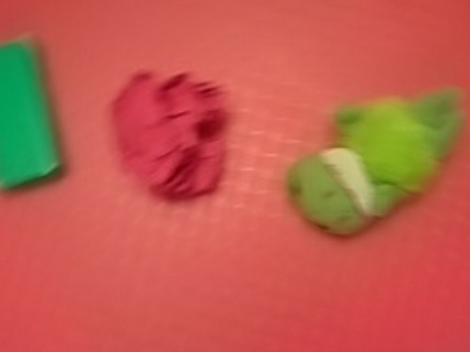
Q: If the photo were flipped horizontally, which side would the green plush turtle be on, right or left?
[A] left
[B] right
A: [A]
Q: Where, left or right, would the green plush turtle be in a top-bottom flipped copy of the picture?
[A] left
[B] right
A: [B]
Q: Nudging the green block at 6,73 so it sits nearer the image's vertical centre line means moving it which way, left or right?
[A] right
[B] left
A: [A]
Q: To push the green block at 6,73 out of the shot without it ever being centred, should the camera turn right or left?
[A] left
[B] right
A: [B]
